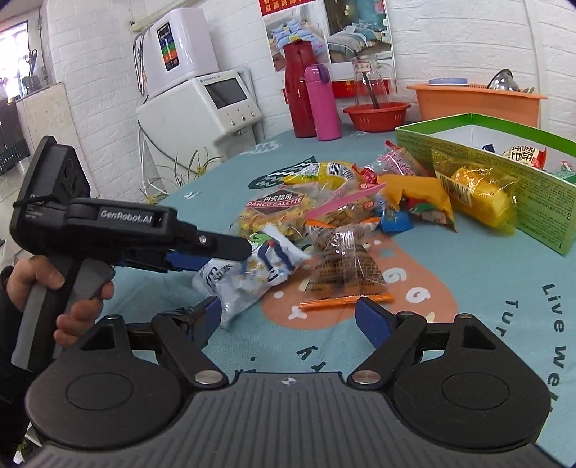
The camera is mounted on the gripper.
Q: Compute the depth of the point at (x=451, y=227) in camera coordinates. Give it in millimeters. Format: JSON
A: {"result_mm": 237}
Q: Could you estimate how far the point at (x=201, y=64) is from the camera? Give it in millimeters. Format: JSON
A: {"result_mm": 727}
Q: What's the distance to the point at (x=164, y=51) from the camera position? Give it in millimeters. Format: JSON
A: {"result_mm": 689}
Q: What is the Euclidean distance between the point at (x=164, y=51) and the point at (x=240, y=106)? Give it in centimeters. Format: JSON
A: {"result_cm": 35.3}
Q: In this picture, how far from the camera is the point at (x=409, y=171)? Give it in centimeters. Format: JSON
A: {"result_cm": 28.6}
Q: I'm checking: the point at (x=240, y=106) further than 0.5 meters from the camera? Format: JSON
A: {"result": true}
